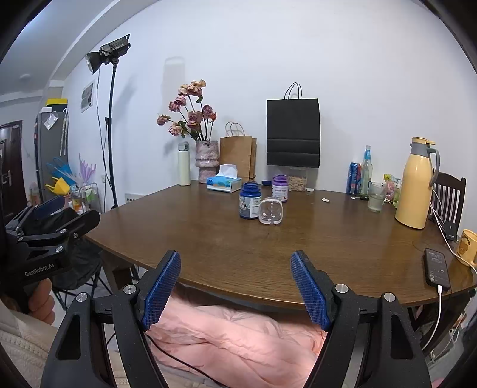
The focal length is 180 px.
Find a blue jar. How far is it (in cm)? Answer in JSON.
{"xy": [250, 204], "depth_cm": 51.4}
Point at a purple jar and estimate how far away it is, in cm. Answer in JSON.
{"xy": [280, 188], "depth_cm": 66.9}
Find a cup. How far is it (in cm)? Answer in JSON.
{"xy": [271, 212], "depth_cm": 48.4}
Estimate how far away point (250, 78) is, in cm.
86.5
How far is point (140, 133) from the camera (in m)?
1.213
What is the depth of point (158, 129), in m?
1.154
